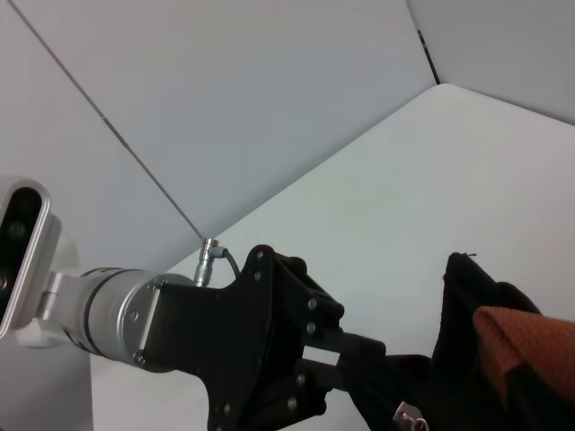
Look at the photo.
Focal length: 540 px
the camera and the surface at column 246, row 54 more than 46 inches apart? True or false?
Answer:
false
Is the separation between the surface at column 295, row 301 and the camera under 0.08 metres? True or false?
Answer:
false
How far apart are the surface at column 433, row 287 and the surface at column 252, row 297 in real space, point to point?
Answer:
334 millimetres
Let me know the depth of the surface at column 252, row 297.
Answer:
189 millimetres
